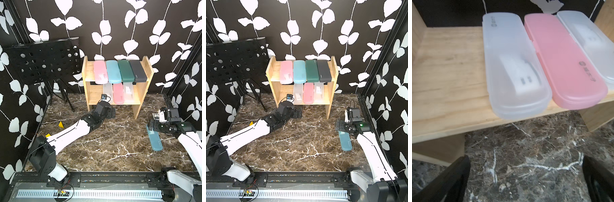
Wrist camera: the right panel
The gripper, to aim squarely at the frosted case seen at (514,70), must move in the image up.
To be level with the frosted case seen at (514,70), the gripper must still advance 8 centimetres.
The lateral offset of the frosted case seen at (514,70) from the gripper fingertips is 2 centimetres to the left.
